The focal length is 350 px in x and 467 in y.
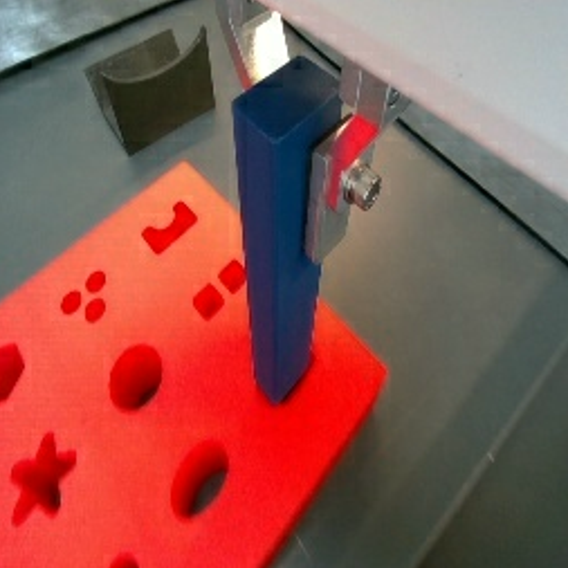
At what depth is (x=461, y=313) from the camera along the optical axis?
1.020ft

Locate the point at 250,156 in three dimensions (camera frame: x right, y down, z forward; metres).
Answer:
(-0.012, -0.033, 0.122)

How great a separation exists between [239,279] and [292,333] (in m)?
0.11

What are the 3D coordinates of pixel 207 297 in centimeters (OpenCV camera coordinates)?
(-5.8, 0.8, 26.5)

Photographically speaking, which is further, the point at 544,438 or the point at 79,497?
the point at 544,438

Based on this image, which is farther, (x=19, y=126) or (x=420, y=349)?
(x=19, y=126)

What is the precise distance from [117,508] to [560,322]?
359mm

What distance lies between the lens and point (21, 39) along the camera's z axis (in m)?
0.48

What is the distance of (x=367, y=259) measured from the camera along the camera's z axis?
338 millimetres

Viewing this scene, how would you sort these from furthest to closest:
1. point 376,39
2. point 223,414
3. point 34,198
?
point 34,198 → point 223,414 → point 376,39

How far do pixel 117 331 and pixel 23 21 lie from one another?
452 millimetres

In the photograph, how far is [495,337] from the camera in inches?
11.80

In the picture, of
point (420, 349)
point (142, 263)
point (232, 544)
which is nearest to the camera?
point (232, 544)

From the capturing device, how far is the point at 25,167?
1.302 feet

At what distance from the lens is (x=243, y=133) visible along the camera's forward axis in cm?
11.8

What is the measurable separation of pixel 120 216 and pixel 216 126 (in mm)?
179

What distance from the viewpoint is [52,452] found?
8.48 inches

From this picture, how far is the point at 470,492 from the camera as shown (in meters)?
0.24

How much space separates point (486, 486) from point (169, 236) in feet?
0.89

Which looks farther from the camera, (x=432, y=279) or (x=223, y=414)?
(x=432, y=279)

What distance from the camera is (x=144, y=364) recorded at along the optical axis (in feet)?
0.82

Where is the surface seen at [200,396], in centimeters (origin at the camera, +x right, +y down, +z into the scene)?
(-5.3, 5.4, 22.4)

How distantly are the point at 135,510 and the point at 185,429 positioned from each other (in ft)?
0.14
